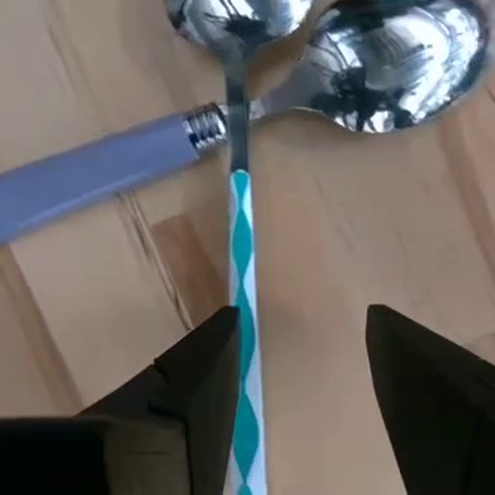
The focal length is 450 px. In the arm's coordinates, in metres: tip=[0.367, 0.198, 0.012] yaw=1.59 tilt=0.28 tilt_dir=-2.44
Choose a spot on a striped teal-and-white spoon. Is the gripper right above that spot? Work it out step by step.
Striped teal-and-white spoon: pixel (241, 277)
Where the gripper would land: (312, 308)
Error right in the image ≈ -0.018 m
Error up in the image ≈ 0.011 m
Image right, in the arm's axes = (cos(yaw), sin(yaw)) = (cos(1.59), sin(1.59)) = (-0.019, 1.000)
Image up, in the arm's axes = (-sin(yaw), cos(yaw)) = (-1.000, -0.019)
Move = error right × image right + error up × image up = -0.018 × (-0.019, 1.000) + 0.011 × (-1.000, -0.019) = (-0.011, -0.018) m
Goal = tip + move = (0.367, 0.198) + (-0.011, -0.018) = (0.356, 0.180) m
Distance to move = √((-0.011)² + (-0.018)²) = 0.021 m
Lined up (within 0.02 m)? 0.021 ≥ 0.02, so no
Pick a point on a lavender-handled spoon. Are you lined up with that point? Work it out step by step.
Lavender-handled spoon: pixel (66, 186)
Where the gripper would land: (312, 308)
Error right in the image ≈ -0.065 m
Error up in the image ≈ 0.033 m
Image right, in the arm's axes = (cos(yaw), sin(yaw)) = (cos(1.59), sin(1.59)) = (-0.019, 1.000)
Image up, in the arm's axes = (-sin(yaw), cos(yaw)) = (-1.000, -0.019)
Move = error right × image right + error up × image up = -0.065 × (-0.019, 1.000) + 0.033 × (-1.000, -0.019) = (-0.032, -0.066) m
Goal = tip + move = (0.367, 0.198) + (-0.032, -0.066) = (0.335, 0.132) m
Distance to move = √((-0.032)² + (-0.066)²) = 0.073 m
Lined up (within 0.02 m)? 0.073 ≥ 0.02, so no
